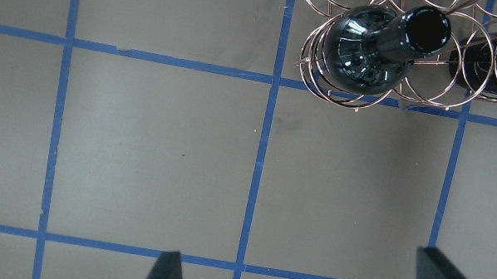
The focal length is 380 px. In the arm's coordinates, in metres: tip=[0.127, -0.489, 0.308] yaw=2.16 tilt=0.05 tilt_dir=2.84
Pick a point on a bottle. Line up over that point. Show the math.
Bottle: pixel (371, 45)
Spot straight below the gripper: (268, 147)
Offset right in the image ≈ 0.067 m
Offset up in the image ≈ 0.101 m
Image right, in the arm's axes = (cos(yaw), sin(yaw)) = (cos(2.16), sin(2.16)) = (-0.556, 0.831)
Image up, in the arm's axes = (-sin(yaw), cos(yaw)) = (-0.831, -0.556)
Move = offset right × image right + offset up × image up = 0.067 × (-0.556, 0.831) + 0.101 × (-0.831, -0.556) = (-0.121, 0.000) m
Target = tip + move = (0.127, -0.489) + (-0.121, 0.000) = (0.006, -0.489) m
Length of the move = √((-0.121)² + 0.000²) = 0.121 m
Lined up before the move (within 0.02 m)? 0.121 ≥ 0.02, so no
